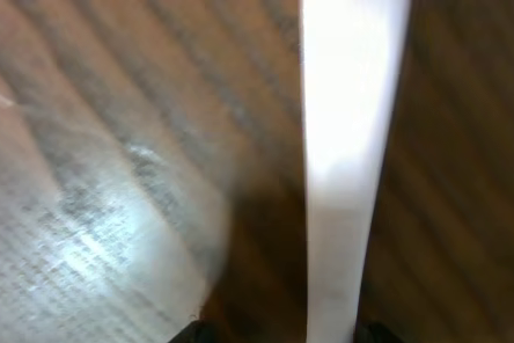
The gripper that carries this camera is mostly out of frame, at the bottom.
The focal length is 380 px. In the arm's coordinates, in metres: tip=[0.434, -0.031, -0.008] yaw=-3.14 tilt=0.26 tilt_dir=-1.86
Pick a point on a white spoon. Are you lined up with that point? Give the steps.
White spoon: pixel (352, 28)
Going straight down, the gripper lands at: (277, 336)
Gap right in the picture ≈ 0.015 m
Gap up in the picture ≈ 0.074 m
Picture right, in the arm's axes = (cos(yaw), sin(yaw)) = (cos(-3.14), sin(-3.14)) = (-1.000, -0.002)
Picture up, in the arm's axes = (-sin(yaw), cos(yaw)) = (0.002, -1.000)
Move = gap right * picture right + gap up * picture up = 0.015 * (-1.000, -0.002) + 0.074 * (0.002, -1.000) = (-0.015, -0.074) m
Goal = tip + move = (0.434, -0.031) + (-0.015, -0.074) = (0.419, -0.105) m
Length of the move = sqrt((-0.015)^2 + (-0.074)^2) = 0.076 m
Lined up (within 0.02 m)? 0.076 >= 0.02, so no
